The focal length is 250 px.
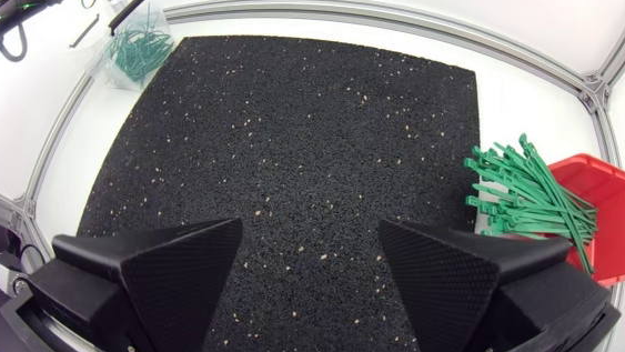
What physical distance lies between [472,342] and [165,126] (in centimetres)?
44.4

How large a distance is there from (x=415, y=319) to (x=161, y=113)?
0.454 m

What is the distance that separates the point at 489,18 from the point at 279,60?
411mm

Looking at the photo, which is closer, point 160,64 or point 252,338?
point 252,338

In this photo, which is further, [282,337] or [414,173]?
[414,173]

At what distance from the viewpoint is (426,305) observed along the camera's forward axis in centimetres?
7.1

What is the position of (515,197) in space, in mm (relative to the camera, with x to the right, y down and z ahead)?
(184, 23, 174)

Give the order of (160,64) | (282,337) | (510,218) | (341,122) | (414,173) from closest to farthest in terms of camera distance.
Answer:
(510,218) < (282,337) < (414,173) < (341,122) < (160,64)

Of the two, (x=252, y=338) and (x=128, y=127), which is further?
(x=128, y=127)

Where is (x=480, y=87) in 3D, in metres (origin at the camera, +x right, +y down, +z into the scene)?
(0.279, -0.142, 0.332)

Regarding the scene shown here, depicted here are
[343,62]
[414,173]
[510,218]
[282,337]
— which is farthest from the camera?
[343,62]

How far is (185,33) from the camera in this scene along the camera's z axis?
1.602ft

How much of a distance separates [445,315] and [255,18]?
0.582 meters

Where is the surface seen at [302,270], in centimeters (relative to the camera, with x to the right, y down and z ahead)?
(-1.1, 10.2, 26.0)

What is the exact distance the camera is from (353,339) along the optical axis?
0.225m

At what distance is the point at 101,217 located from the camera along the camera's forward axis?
0.317 metres

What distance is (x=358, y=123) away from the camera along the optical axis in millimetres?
317

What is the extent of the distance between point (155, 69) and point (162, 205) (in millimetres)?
321

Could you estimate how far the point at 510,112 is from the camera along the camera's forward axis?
308 mm

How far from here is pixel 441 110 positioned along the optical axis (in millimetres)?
309

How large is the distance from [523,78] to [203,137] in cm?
58.2

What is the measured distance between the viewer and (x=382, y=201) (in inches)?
10.89

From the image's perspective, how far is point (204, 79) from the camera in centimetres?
38.9
